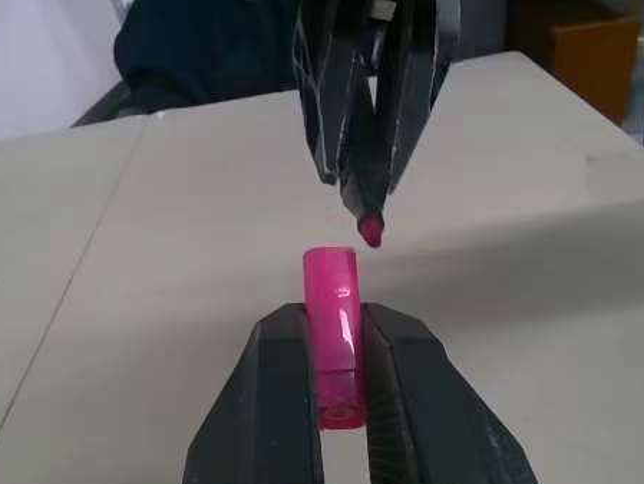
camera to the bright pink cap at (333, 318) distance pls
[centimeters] about 9.3 centimeters
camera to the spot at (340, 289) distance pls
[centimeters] about 9.5 centimeters
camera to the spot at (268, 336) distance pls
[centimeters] about 8.1 centimeters
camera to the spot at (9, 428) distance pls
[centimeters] about 25.7 centimeters
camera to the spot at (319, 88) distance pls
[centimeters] about 11.8 centimeters
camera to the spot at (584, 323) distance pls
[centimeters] about 26.5 centimeters
